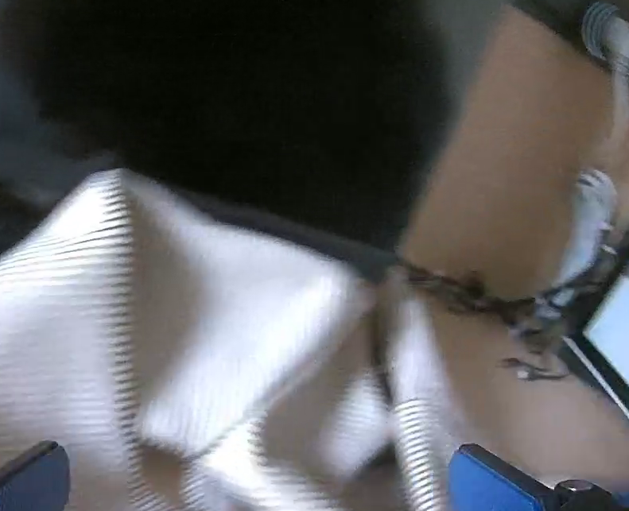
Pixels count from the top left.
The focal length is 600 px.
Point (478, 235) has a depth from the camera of 0.600 meters.
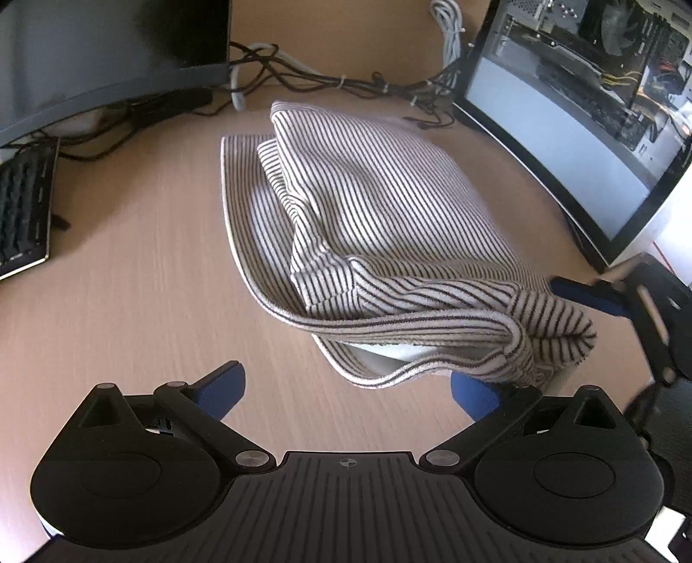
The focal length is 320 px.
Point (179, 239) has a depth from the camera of 0.219 meters.
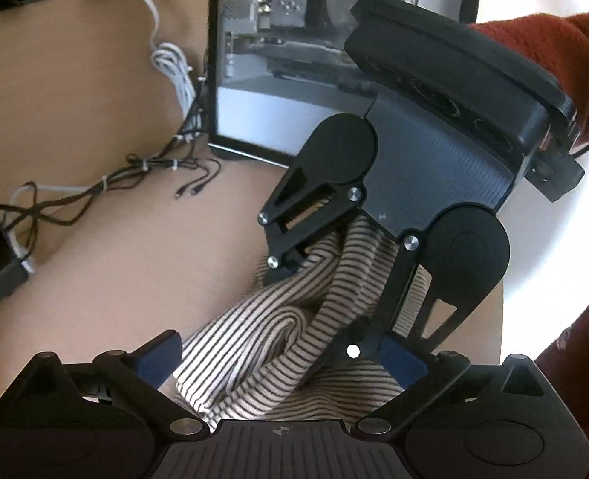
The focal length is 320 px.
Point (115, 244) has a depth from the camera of 0.319 meters.
